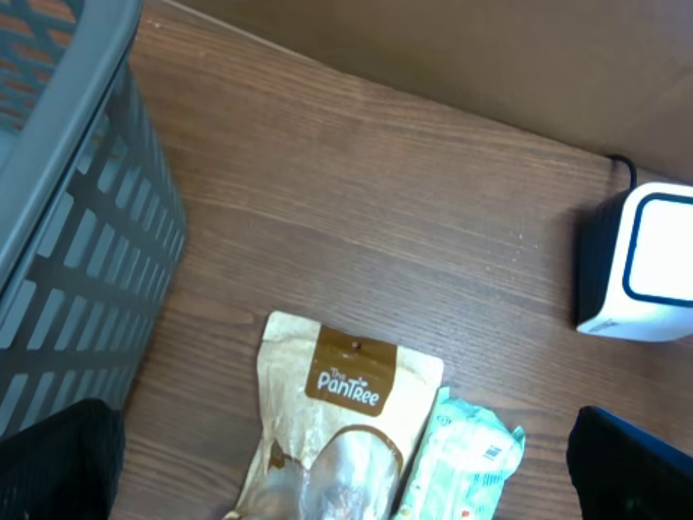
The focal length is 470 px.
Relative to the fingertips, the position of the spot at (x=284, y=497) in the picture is lower.
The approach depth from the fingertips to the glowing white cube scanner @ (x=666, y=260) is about 254 millimeters.
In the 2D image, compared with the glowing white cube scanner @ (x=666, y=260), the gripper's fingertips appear lower.
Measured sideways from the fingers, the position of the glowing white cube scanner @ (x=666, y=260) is 251 millimeters to the right.
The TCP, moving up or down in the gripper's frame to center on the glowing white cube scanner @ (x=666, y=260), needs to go 86 millimeters down.
